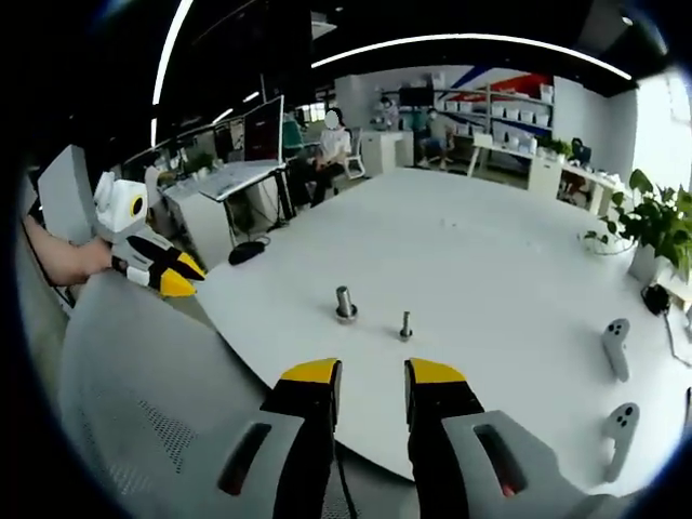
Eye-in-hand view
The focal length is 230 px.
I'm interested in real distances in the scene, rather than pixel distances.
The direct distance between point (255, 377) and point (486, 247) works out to 22.5 in.
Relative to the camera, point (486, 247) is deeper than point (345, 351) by 7.6 in.
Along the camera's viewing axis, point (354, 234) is 24.3 in out.
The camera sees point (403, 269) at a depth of 18.6 in.
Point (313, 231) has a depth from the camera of 25.5 in.
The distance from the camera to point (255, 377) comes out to 12.2 in.
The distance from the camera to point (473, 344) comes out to 12.1 in.
